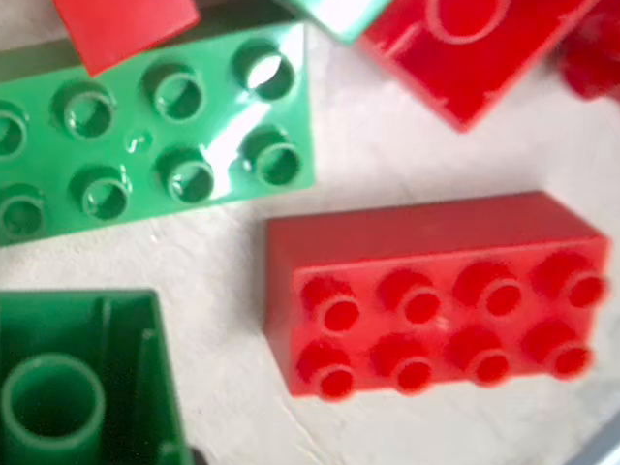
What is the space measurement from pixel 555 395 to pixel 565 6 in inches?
4.44

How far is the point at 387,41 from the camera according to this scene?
0.12 meters

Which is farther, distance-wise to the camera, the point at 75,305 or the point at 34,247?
the point at 34,247

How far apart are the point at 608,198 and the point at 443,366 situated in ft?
0.18

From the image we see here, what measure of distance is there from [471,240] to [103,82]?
0.285 ft

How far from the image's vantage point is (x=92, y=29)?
0.09 m

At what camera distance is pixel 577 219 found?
169 millimetres

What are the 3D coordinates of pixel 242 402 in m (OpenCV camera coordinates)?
(-0.019, 0.041, 0.183)

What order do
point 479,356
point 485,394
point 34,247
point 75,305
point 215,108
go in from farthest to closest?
1. point 485,394
2. point 479,356
3. point 34,247
4. point 215,108
5. point 75,305

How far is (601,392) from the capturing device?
0.22m

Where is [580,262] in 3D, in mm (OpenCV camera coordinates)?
(51, 4, 164)

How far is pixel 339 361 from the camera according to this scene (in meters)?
0.15

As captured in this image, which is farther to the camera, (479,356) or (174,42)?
(479,356)

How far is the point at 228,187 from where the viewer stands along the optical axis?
0.13 m

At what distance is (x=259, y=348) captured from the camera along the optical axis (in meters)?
0.18

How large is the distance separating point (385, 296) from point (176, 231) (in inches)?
1.79

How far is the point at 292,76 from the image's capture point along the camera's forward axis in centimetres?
12.1
